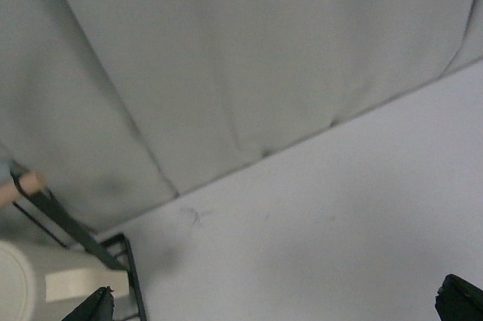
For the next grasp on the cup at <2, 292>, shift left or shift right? For the cup at <2, 292>, it's left.
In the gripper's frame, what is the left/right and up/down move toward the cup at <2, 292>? It's 0.147 meters left and 0.103 meters down.
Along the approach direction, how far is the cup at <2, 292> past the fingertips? 0.107 meters from the fingertips.
